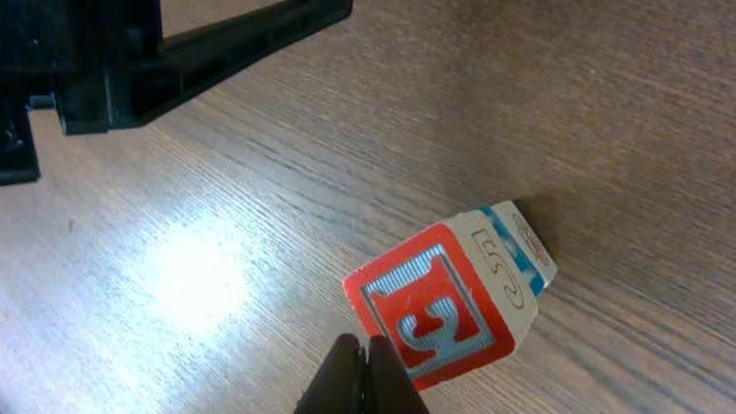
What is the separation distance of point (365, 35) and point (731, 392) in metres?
0.187

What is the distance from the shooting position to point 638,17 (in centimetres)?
15.3

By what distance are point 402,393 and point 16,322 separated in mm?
419

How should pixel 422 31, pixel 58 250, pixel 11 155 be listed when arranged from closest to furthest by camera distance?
pixel 11 155
pixel 422 31
pixel 58 250

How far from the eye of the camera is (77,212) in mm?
315

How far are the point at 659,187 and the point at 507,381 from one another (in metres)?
0.091

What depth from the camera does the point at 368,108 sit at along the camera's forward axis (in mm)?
203

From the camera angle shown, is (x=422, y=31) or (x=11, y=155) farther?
(x=422, y=31)

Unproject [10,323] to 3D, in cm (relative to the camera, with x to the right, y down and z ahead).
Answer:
(-29.4, 9.6, 36.9)

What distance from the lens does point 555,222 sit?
0.170m

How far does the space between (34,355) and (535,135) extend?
39.9 centimetres

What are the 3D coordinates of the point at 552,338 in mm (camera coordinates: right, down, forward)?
(69, 49, 174)

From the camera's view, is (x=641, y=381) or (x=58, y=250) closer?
(x=641, y=381)

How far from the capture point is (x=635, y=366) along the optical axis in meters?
0.161

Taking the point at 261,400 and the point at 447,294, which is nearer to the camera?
the point at 447,294

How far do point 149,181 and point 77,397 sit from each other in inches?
7.04

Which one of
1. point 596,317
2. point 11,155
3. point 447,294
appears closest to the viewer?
point 11,155

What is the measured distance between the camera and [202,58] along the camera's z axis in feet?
0.373

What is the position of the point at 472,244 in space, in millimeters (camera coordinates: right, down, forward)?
(23, 8, 102)

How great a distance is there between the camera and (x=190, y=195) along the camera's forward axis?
260mm

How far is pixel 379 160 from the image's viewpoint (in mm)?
202

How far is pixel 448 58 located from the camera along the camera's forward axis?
18.4 centimetres

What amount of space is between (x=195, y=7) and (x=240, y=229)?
0.128 m
